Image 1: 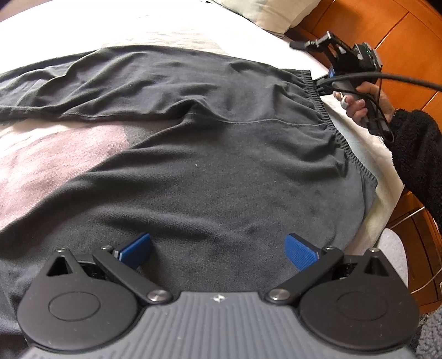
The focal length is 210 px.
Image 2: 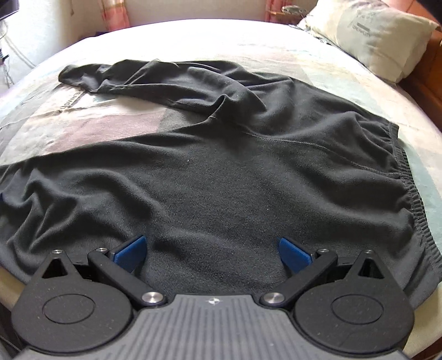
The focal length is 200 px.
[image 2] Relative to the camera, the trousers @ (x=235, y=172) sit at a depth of 18.2 centimetres.
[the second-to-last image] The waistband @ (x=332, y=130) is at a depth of 30.0 centimetres.
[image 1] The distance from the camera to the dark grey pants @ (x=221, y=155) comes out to 20.8 centimetres.
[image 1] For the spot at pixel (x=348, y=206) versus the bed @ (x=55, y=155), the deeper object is the spot at pixel (x=348, y=206).
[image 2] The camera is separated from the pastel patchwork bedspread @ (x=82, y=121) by 25.9 centimetres.
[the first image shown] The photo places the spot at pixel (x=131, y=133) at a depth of 19.1 centimetres.
